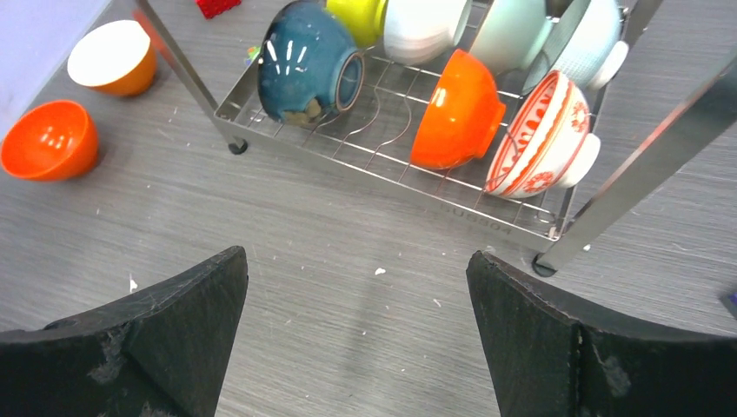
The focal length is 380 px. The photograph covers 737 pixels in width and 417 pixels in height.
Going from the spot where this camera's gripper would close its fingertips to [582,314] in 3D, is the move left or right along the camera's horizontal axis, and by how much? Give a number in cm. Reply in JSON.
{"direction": "right", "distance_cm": 5.1}

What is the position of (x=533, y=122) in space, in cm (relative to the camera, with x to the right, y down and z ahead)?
(13.2, -7.1, 29.1)

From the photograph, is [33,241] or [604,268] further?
[33,241]

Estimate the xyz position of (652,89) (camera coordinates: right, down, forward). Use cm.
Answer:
(33.2, -14.4, 42.9)

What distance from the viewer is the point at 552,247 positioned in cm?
31.7

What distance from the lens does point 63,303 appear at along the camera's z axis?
1.387ft

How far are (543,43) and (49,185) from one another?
24.41 inches

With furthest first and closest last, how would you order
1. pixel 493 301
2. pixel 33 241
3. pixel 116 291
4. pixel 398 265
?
pixel 33 241, pixel 116 291, pixel 398 265, pixel 493 301

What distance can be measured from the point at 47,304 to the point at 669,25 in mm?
815

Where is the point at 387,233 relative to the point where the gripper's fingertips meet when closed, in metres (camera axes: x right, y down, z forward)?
(0.028, 0.003, 0.254)

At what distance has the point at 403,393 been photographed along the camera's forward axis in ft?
1.109

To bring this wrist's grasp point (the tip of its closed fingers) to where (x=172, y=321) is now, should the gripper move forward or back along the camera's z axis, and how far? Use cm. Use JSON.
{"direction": "back", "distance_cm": 5.9}

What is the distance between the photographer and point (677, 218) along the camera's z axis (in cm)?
36.6

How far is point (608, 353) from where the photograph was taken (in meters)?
0.064

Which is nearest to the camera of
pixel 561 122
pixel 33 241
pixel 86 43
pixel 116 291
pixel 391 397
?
pixel 561 122

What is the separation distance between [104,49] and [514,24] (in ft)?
1.745

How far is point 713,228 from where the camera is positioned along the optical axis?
358 millimetres

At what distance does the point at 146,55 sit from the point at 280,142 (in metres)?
0.272

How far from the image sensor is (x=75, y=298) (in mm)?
423

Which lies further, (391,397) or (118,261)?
(118,261)

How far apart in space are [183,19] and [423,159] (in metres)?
0.506

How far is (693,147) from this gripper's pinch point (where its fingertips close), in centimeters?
16.8

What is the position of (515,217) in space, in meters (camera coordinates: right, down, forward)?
(0.157, 0.004, 0.387)

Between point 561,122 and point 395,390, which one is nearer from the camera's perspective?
point 561,122

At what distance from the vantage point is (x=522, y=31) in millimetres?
342

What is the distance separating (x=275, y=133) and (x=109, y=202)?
227mm

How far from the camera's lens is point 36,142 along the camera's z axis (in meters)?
0.480
